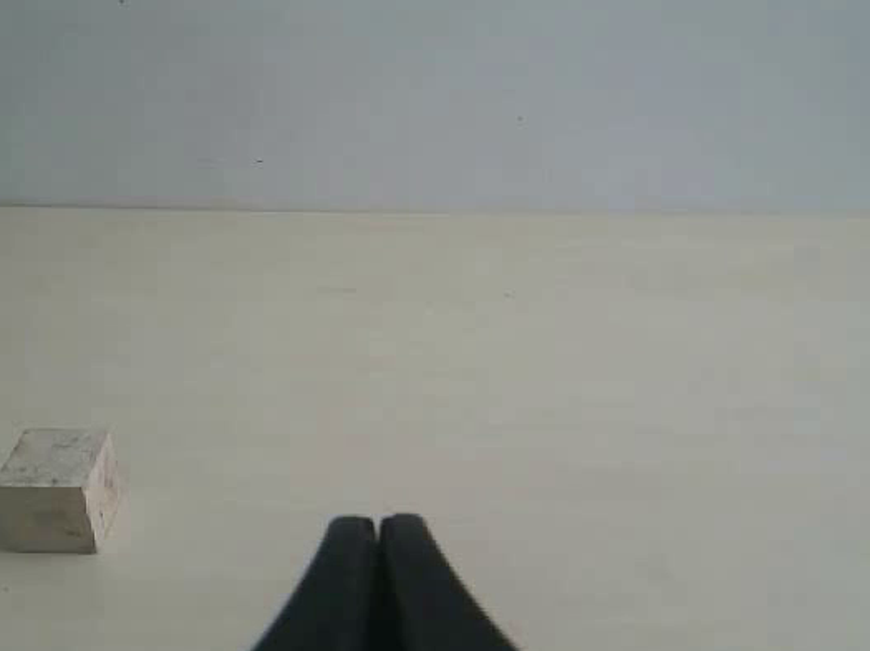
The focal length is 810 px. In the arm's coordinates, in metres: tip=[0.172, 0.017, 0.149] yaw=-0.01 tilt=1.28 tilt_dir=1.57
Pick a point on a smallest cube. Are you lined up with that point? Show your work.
Smallest cube: at (58, 481)
Spot straight below the gripper: below the picture
Gap right in the picture ≈ -0.129 m
Gap up in the picture ≈ 0.166 m
Picture right, in the arm's axes = (cos(yaw), sin(yaw)) = (cos(-0.01), sin(-0.01)) = (1.000, -0.010)
Picture up, in the arm's axes = (-sin(yaw), cos(yaw)) = (0.010, 1.000)
Move = gap right * picture right + gap up * picture up = -0.129 * (1.000, -0.010) + 0.166 * (0.010, 1.000) = (-0.127, 0.167) m
Target = tip + move = (0.172, 0.017) + (-0.127, 0.167) = (0.045, 0.184) m
Length of the move = sqrt((-0.127)^2 + 0.167^2) = 0.210 m
Lined up (within 0.02 m)? 0.210 >= 0.02, so no
